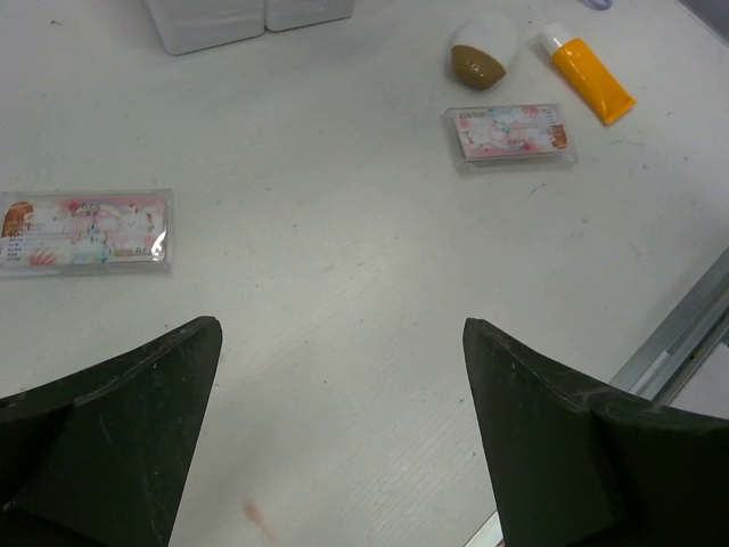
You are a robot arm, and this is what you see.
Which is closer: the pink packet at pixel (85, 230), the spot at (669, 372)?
pink packet at pixel (85, 230)
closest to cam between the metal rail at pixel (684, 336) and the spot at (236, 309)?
spot at (236, 309)
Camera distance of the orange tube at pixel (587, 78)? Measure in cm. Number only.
43.8
